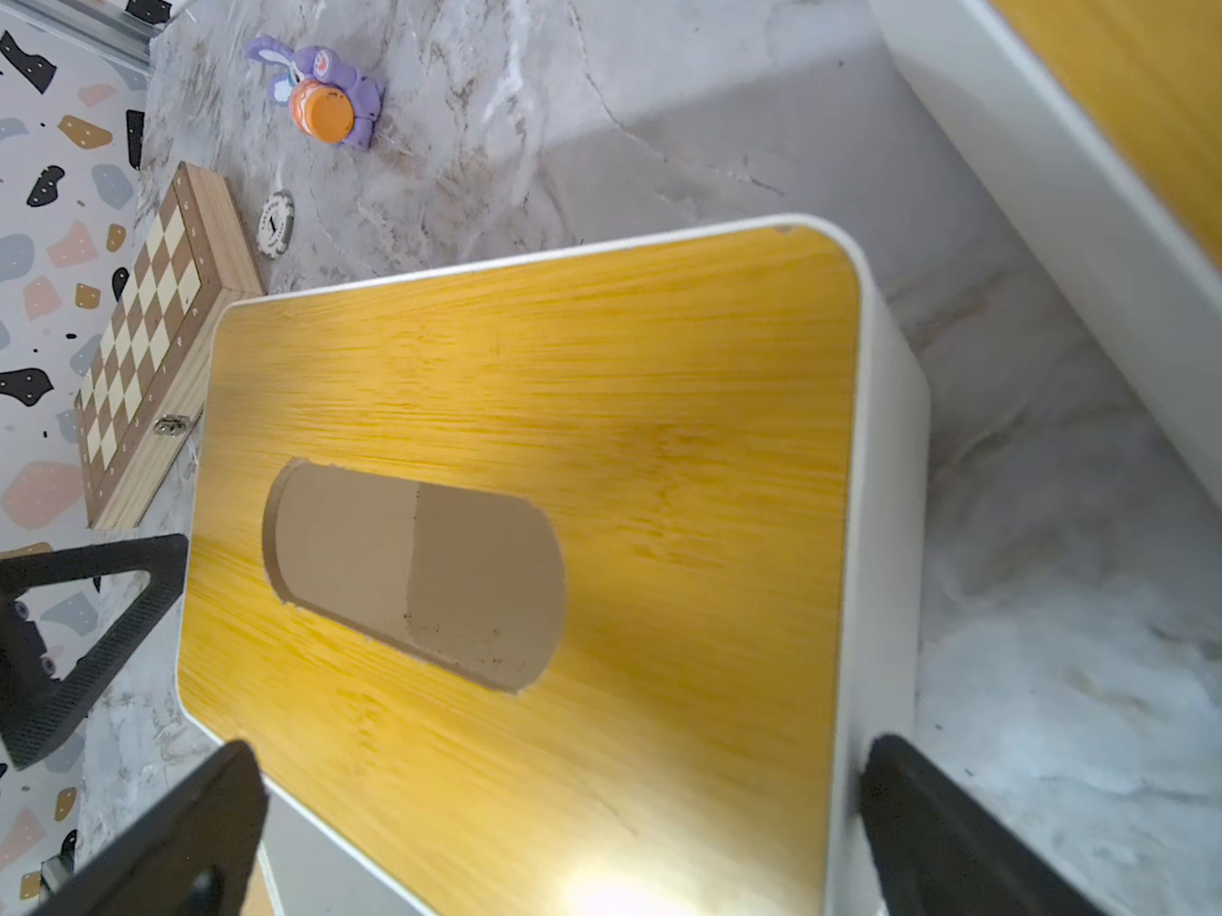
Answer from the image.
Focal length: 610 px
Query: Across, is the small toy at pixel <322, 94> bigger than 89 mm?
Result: No.
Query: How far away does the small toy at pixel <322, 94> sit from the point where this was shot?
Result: Maybe 306 mm.
